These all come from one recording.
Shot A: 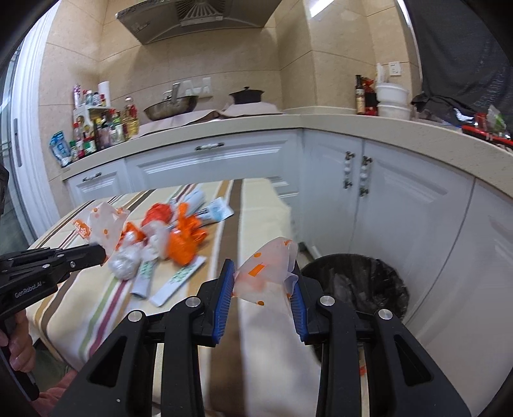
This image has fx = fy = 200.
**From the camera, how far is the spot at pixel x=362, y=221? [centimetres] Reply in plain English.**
Looking through the camera, the spot at pixel x=362, y=221 is about 55.0 centimetres away.

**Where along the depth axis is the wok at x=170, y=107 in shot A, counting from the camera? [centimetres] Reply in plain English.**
The wok at x=170, y=107 in shot A lies at roughly 79.1 centimetres from the camera.

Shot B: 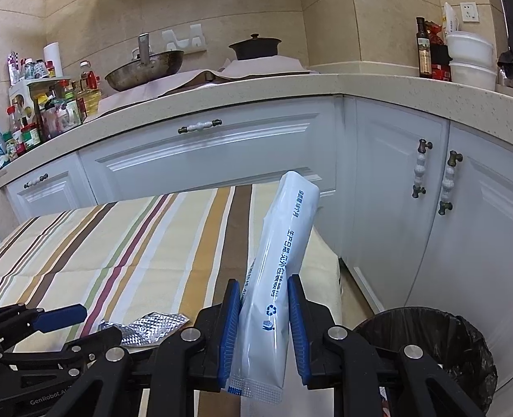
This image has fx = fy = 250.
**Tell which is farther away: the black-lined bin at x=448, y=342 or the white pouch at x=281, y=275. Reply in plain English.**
As for the black-lined bin at x=448, y=342 and the white pouch at x=281, y=275, the farther away is the black-lined bin.

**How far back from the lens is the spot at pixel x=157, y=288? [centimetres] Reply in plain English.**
The spot at pixel x=157, y=288 appears at a camera distance of 24.0 centimetres.

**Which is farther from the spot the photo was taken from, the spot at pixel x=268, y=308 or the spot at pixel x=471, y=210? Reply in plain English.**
Given the spot at pixel x=268, y=308 and the spot at pixel x=471, y=210, the farther one from the lens is the spot at pixel x=471, y=210.

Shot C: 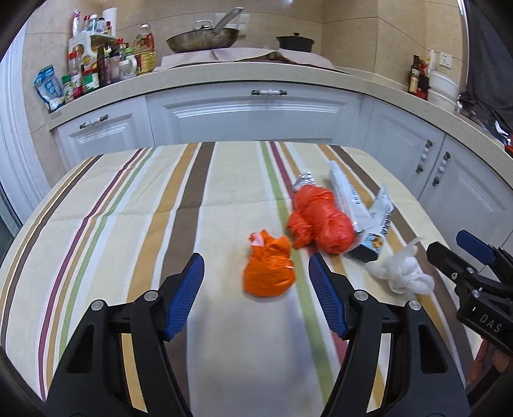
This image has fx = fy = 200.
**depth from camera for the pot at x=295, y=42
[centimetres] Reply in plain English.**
The image puts the pot at x=295, y=42 at a depth of 65.1 centimetres.

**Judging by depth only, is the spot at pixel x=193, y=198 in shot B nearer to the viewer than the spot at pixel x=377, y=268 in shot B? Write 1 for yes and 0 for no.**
1

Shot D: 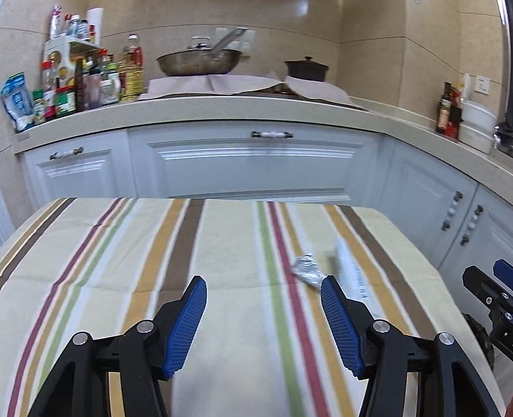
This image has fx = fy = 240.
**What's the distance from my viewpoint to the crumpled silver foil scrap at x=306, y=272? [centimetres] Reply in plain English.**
Along the camera's viewing axis, the crumpled silver foil scrap at x=306, y=272 is 26.3 centimetres out.

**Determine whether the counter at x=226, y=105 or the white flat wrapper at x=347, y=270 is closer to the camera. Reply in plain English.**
Of the two, the counter at x=226, y=105 and the white flat wrapper at x=347, y=270, the one nearest the camera is the white flat wrapper.

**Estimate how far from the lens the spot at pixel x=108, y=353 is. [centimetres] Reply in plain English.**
The scene depth at the spot at pixel x=108, y=353 is 6.1 centimetres.

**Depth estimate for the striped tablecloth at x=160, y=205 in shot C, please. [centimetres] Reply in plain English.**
The striped tablecloth at x=160, y=205 in shot C appears at a camera distance of 24.5 centimetres.

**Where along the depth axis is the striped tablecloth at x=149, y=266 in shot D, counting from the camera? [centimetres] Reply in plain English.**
By my estimate, the striped tablecloth at x=149, y=266 in shot D is 27.2 centimetres from the camera.

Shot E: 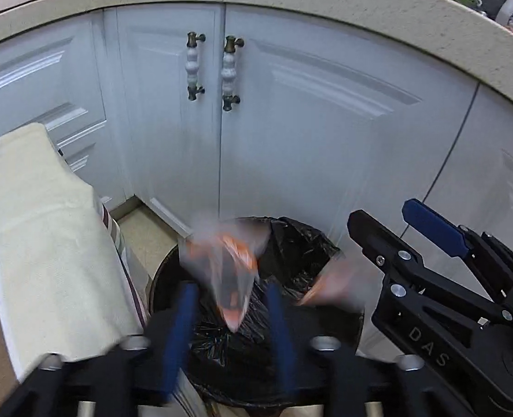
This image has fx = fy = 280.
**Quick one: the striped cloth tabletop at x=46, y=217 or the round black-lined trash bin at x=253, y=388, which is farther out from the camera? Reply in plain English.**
Between the round black-lined trash bin at x=253, y=388 and the striped cloth tabletop at x=46, y=217, the greater distance from the camera belongs to the round black-lined trash bin.

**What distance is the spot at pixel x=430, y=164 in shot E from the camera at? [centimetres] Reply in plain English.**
Measured from the camera, the spot at pixel x=430, y=164 in shot E is 28.4 centimetres away.

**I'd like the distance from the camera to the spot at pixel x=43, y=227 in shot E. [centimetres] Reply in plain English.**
The spot at pixel x=43, y=227 in shot E lies at roughly 16.0 centimetres from the camera.

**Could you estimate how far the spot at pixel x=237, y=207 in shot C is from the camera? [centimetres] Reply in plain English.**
The z-distance from the camera to the spot at pixel x=237, y=207 in shot C is 24.5 centimetres.

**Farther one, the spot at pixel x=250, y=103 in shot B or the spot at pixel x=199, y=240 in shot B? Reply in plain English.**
Comparing the spot at pixel x=199, y=240 in shot B and the spot at pixel x=250, y=103 in shot B, the more distant object is the spot at pixel x=250, y=103 in shot B.

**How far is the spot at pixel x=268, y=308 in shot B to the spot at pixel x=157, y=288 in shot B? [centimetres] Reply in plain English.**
The estimated distance from the spot at pixel x=157, y=288 in shot B to the spot at pixel x=268, y=308 in shot B is 17.7 centimetres.

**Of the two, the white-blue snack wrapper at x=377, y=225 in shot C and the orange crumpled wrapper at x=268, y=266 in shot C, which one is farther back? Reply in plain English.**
When the white-blue snack wrapper at x=377, y=225 in shot C and the orange crumpled wrapper at x=268, y=266 in shot C are compared by camera distance, the farther is the white-blue snack wrapper.

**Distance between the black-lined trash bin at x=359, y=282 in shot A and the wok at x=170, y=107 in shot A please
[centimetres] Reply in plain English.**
Going straight from the black-lined trash bin at x=359, y=282 in shot A to the wok at x=170, y=107 in shot A covers 105.3 centimetres.

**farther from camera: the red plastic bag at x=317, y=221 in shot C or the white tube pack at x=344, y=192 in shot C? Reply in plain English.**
As for the red plastic bag at x=317, y=221 in shot C and the white tube pack at x=344, y=192 in shot C, the farther away is the white tube pack.

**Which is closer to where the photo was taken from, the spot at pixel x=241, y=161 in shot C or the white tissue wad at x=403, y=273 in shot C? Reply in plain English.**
When the spot at pixel x=241, y=161 in shot C and the white tissue wad at x=403, y=273 in shot C are compared by distance to the camera, the closer is the white tissue wad at x=403, y=273 in shot C.

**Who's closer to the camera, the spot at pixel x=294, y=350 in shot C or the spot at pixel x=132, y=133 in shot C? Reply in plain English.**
Of the two, the spot at pixel x=294, y=350 in shot C and the spot at pixel x=132, y=133 in shot C, the one nearest the camera is the spot at pixel x=294, y=350 in shot C.

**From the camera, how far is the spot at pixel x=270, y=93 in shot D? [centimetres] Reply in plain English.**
Seen from the camera, the spot at pixel x=270, y=93 in shot D lies at a depth of 61.9 centimetres.

